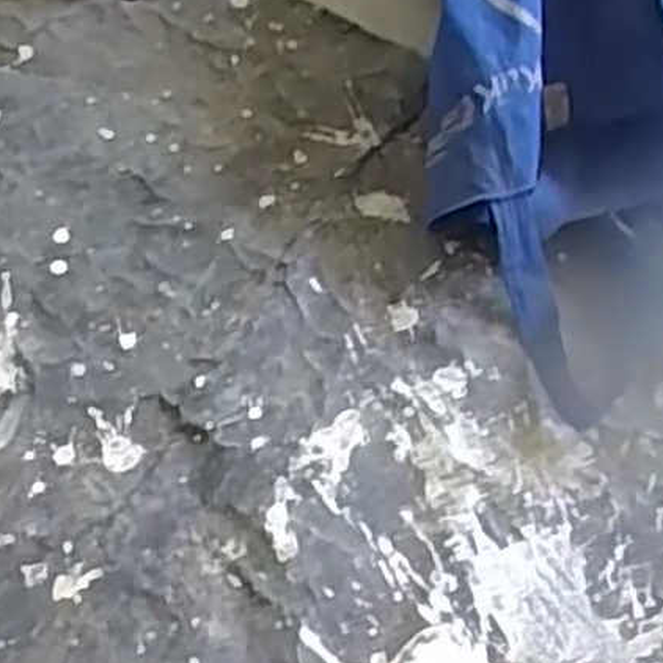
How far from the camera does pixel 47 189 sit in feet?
1.934

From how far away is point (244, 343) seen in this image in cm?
53.8

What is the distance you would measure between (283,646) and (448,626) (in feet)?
0.231

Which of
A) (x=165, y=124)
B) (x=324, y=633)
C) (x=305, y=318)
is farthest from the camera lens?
(x=165, y=124)

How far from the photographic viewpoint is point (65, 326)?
0.544 metres

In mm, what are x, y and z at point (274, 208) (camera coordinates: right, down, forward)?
(-31, -66, 589)

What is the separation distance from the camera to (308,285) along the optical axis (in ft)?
1.839

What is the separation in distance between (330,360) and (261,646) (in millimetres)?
144

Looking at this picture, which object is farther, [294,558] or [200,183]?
[200,183]

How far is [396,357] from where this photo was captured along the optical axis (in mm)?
546

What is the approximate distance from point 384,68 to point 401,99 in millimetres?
25

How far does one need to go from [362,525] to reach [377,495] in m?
0.016

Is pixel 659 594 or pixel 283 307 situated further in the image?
pixel 283 307

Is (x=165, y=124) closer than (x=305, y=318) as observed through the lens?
No

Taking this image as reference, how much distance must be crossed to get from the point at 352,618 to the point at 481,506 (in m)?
0.079

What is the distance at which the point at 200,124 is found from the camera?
618 millimetres

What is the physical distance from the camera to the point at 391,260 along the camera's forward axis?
1.886ft

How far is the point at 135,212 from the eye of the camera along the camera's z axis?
0.584m

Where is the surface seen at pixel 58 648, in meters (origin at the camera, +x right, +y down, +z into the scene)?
(-0.116, 0.134, 0.461)

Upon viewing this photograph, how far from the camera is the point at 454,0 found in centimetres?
55.6

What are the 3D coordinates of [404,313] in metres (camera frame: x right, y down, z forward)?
(0.036, -0.009, 0.556)

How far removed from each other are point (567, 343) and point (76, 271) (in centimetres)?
24.9

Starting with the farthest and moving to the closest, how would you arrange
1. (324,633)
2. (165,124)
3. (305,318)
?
1. (165,124)
2. (305,318)
3. (324,633)
